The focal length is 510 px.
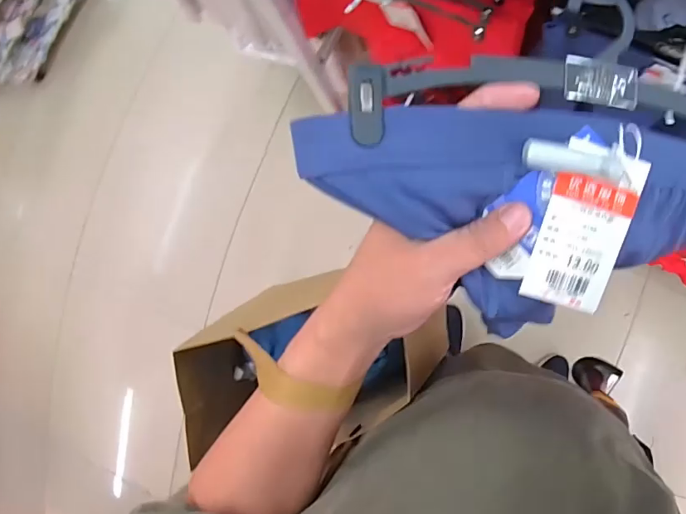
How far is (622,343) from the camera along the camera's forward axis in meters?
1.340

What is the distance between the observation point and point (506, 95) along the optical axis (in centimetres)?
22.3

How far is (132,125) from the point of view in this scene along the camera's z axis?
1.555 m

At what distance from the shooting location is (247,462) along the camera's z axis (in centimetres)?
30.5

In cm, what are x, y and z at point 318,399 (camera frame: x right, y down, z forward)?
(-1.7, 8.5, 30.3)

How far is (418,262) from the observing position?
25.9 cm

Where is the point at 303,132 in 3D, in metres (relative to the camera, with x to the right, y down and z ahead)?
(-0.021, -0.059, 0.235)

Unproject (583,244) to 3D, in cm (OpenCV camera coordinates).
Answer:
(12.5, -1.0, 24.8)

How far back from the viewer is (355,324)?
0.283m

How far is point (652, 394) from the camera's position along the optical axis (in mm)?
1324

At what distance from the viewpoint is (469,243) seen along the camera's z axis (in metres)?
0.255

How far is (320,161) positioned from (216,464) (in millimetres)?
210

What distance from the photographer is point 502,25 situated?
598 millimetres
